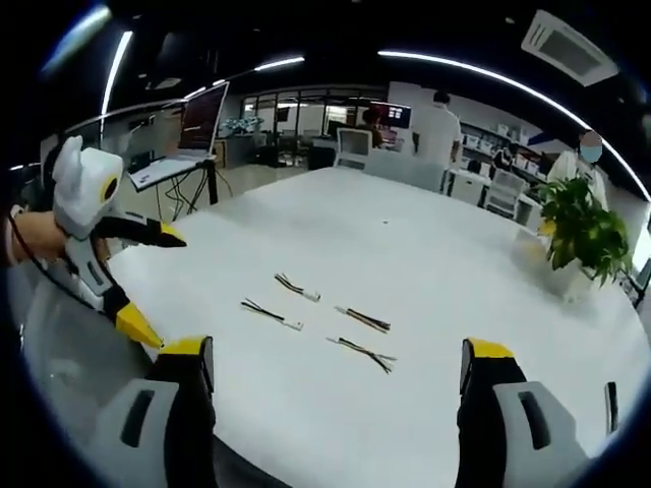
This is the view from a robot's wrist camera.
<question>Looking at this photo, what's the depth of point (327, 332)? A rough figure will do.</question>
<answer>Roughly 27 cm.</answer>
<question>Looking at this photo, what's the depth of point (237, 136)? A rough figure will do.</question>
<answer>Roughly 444 cm.</answer>
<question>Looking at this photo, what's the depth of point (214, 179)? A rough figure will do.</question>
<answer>Roughly 74 cm.</answer>
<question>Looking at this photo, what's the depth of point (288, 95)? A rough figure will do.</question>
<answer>Roughly 475 cm.</answer>
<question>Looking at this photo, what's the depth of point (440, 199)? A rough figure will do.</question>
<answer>Roughly 93 cm.</answer>
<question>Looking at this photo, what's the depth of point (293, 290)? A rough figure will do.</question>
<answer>Roughly 34 cm.</answer>
